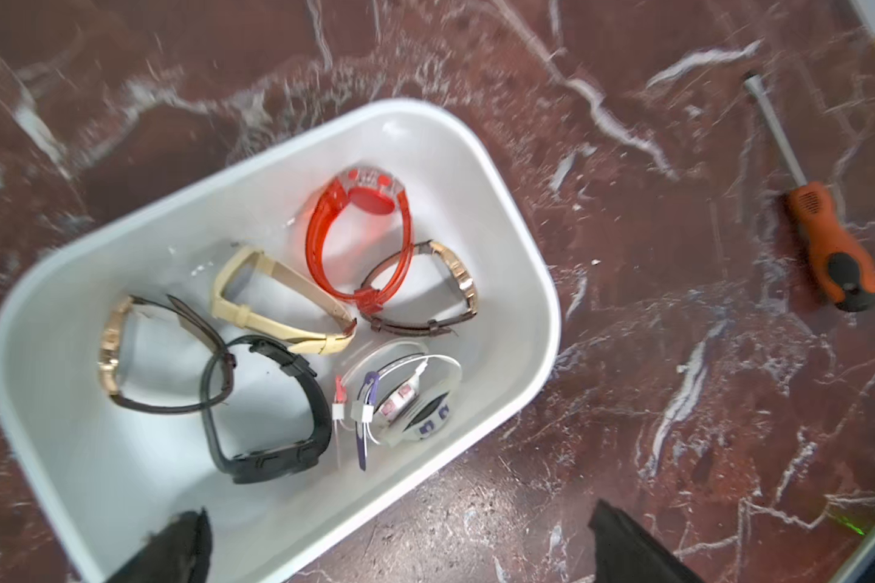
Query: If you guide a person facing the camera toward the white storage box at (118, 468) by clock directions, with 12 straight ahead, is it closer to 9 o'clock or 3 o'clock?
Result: 3 o'clock
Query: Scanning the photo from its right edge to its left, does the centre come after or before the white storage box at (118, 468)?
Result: before
